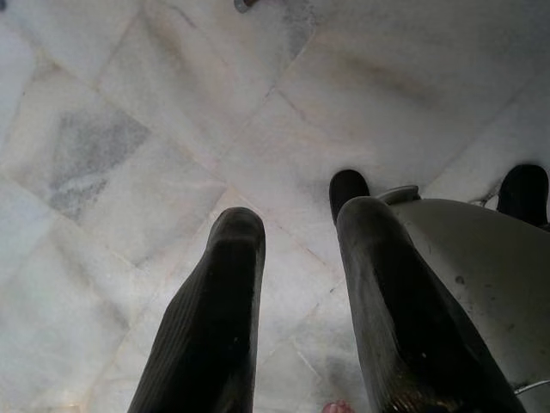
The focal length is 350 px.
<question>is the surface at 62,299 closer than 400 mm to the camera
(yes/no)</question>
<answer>no</answer>
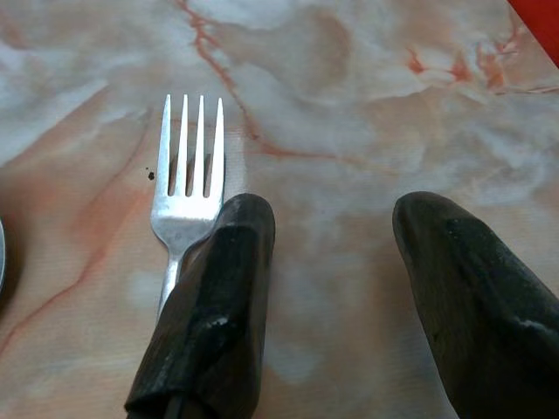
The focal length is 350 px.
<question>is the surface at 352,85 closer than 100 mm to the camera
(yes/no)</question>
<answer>no</answer>
